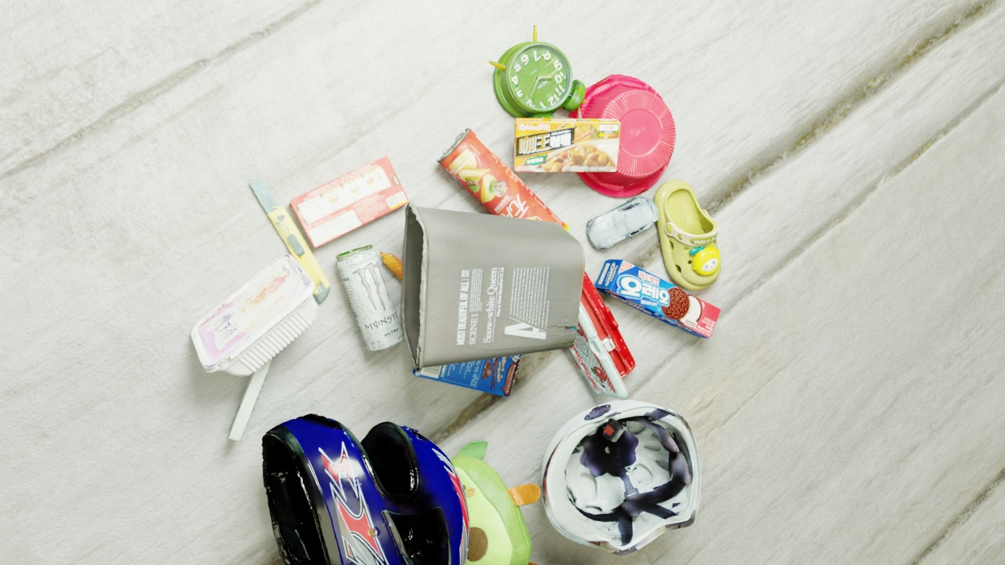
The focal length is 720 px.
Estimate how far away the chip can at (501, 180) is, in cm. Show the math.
Edge pixels: (466, 130), (567, 229)
True size across the view ≈ 21.1 cm
Size in the image = sqrt((567 - 466)^2 + (229 - 130)^2) = 141 px
Distance from the camera = focal length * true size / size in the image = 720 * 21.1 / 141 = 107.7 cm
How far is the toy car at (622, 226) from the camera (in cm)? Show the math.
Edge pixels: (588, 239), (655, 205)
True size across the view ≈ 12.1 cm
Size in the image = sqrt((655 - 588)^2 + (239 - 205)^2) = 75 px
Distance from the camera = focal length * true size / size in the image = 720 * 12.1 / 75 = 116.2 cm
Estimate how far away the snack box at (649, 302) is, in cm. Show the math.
Edge pixels: (601, 269), (715, 326)
True size across the view ≈ 20.8 cm
Size in the image = sqrt((715 - 601)^2 + (326 - 269)^2) = 127 px
Distance from the camera = focal length * true size / size in the image = 720 * 20.8 / 127 = 117.9 cm
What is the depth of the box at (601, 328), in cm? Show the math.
Edge pixels: (585, 274), (625, 398)
True size across the view ≈ 20.3 cm
Size in the image = sqrt((625 - 585)^2 + (398 - 274)^2) = 130 px
Distance from the camera = focal length * true size / size in the image = 720 * 20.3 / 130 = 112.4 cm
